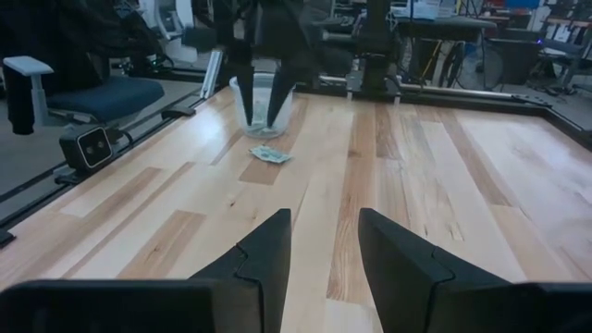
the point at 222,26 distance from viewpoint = 0.29 metres.
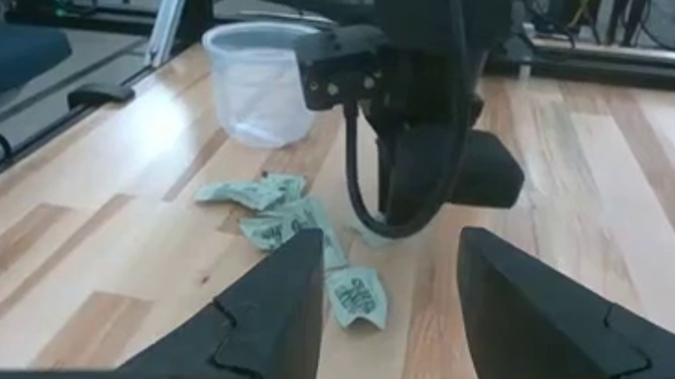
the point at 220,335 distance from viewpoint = 0.07 metres.
